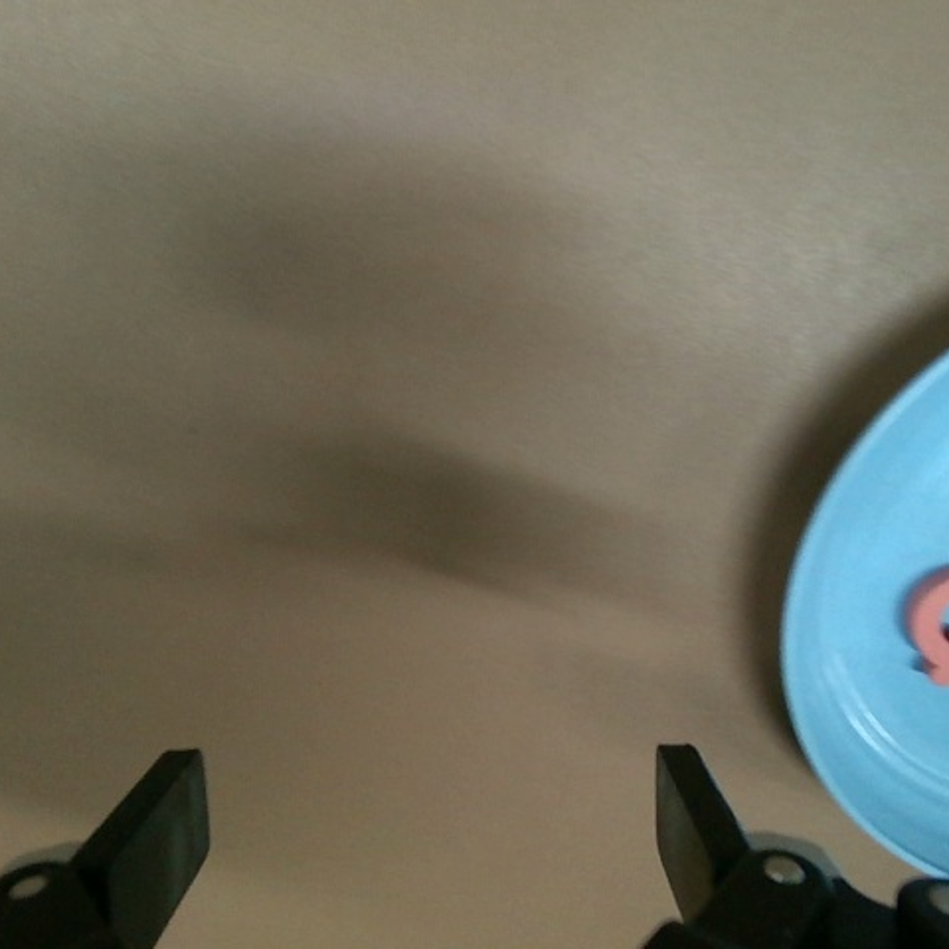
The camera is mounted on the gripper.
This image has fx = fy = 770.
The side of the gripper that the blue plate near (x=874, y=655) is on is the right.
Along the camera's viewing axis, the blue plate near (x=874, y=655) is 234 millimetres out.
